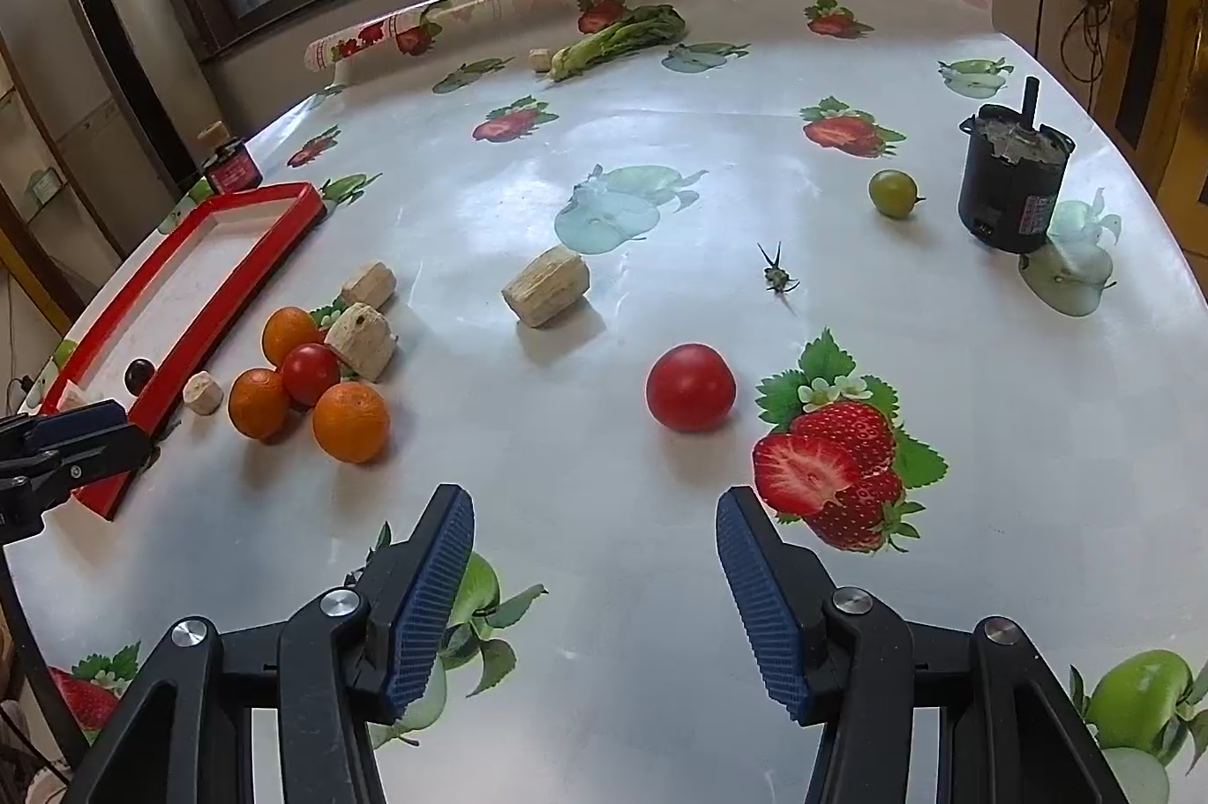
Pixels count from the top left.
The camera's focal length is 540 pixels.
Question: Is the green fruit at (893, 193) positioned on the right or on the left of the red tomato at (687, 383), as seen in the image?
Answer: right

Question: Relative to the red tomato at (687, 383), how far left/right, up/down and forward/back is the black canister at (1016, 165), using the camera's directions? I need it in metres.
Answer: 0.173 to the right, 0.103 up, 0.001 forward

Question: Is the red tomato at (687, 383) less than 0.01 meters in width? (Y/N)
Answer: N.

